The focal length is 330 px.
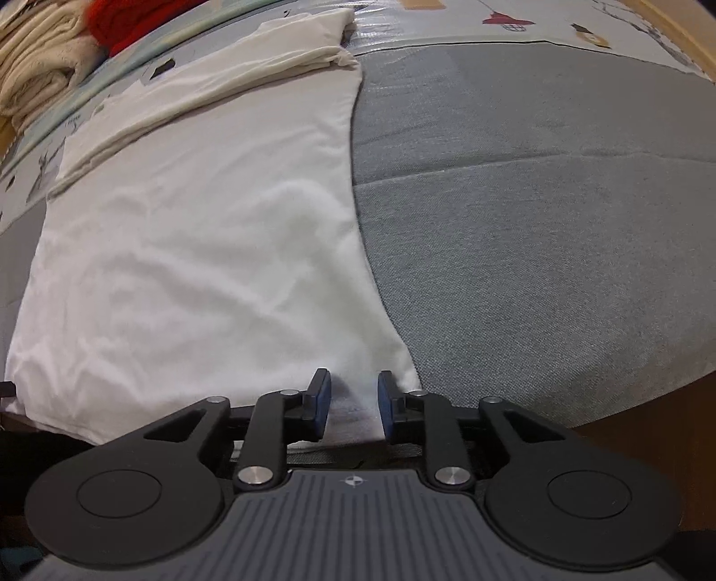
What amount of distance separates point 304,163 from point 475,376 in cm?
19.4

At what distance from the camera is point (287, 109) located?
0.277 meters

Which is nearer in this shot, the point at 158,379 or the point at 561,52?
the point at 158,379

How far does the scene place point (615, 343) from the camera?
0.153m

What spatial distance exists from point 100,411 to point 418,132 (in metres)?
0.338

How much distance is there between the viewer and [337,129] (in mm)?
251

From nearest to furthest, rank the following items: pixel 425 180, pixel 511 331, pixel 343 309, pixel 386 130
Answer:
1. pixel 511 331
2. pixel 343 309
3. pixel 425 180
4. pixel 386 130

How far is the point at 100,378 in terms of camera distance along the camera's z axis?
210 millimetres

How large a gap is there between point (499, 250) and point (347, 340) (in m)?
0.105

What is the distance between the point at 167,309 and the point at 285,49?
32.7 centimetres

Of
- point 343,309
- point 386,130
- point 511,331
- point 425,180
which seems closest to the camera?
point 511,331

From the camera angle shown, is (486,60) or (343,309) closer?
(343,309)

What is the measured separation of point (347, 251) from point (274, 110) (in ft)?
0.617

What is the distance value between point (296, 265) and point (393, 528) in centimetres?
18.0

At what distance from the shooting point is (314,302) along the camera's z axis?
197mm

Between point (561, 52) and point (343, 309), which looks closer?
point (343, 309)

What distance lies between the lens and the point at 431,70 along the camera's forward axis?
26.6cm

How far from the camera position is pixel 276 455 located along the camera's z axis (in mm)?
64

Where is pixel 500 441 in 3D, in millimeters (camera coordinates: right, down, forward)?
(33, 32, 66)

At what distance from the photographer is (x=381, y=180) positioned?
0.728ft

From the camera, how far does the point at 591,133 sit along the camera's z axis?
208mm

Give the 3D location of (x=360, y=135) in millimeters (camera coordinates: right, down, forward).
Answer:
(4, -131, 243)

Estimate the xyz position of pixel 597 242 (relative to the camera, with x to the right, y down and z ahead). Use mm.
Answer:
(159, -39, 177)
